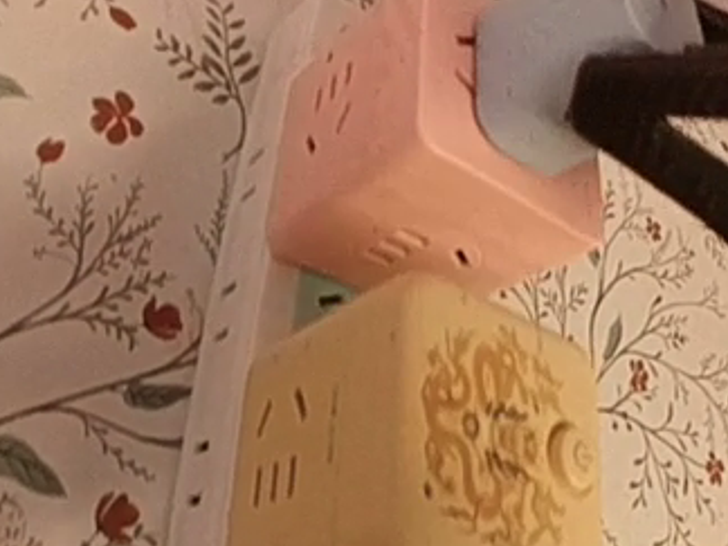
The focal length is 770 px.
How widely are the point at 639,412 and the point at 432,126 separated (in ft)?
0.721

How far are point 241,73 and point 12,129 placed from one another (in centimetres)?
8.0

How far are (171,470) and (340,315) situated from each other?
7.3 cm

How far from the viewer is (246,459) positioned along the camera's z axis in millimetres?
153

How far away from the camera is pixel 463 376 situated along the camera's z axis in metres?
0.130

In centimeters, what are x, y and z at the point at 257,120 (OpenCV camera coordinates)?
(-3.2, -4.6, 22.4)

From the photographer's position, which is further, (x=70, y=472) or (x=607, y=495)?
(x=607, y=495)

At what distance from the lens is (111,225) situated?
19.7 centimetres

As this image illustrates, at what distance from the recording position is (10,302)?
0.173 metres

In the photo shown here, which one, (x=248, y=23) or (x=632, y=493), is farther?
(x=632, y=493)

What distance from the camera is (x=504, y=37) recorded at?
15.4cm

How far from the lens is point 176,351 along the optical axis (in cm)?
19.6

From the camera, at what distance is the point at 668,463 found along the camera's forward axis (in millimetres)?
319

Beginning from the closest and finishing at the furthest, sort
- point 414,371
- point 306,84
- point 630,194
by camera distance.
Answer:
point 414,371 → point 306,84 → point 630,194

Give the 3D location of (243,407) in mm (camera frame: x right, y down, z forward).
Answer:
(-26, 29, 163)

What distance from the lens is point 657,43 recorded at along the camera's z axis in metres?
0.128

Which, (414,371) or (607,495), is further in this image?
(607,495)

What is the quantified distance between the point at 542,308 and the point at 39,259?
19.1 cm

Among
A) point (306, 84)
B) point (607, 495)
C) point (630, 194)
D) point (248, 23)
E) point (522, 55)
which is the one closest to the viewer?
point (522, 55)

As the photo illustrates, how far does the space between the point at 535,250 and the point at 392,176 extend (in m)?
0.039

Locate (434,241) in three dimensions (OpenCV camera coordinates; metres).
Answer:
(0.016, -0.007, 0.170)

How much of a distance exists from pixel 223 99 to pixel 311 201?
82 millimetres

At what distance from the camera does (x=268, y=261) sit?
0.184m
